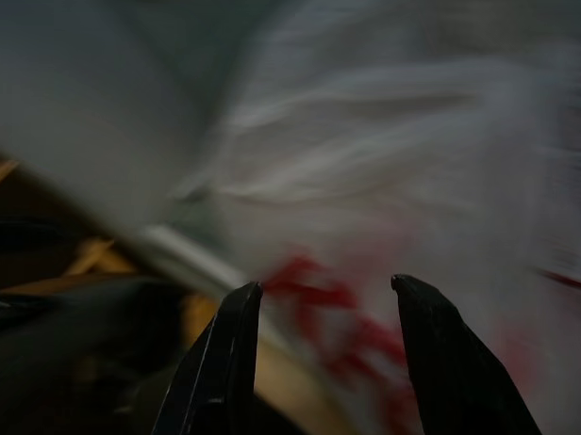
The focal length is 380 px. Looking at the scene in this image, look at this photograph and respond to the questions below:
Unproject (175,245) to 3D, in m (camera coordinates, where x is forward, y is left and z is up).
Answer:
(0.368, 0.111, -0.027)

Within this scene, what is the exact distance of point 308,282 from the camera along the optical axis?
17.1 cm

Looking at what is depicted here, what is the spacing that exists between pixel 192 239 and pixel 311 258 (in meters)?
0.228

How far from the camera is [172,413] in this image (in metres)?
0.066

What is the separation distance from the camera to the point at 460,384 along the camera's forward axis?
0.232 feet

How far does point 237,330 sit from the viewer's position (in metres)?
0.083

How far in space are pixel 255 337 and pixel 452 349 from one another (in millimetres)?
47

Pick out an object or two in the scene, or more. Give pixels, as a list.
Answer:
- blurred white bag [390,183]

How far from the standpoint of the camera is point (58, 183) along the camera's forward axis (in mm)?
286

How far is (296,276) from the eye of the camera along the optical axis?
174mm

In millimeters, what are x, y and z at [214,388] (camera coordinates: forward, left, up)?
(70, 14, -32)

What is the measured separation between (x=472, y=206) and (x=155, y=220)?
29.4 cm

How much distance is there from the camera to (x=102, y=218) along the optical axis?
0.323m

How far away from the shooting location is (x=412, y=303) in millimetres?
97

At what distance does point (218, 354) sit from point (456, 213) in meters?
0.102
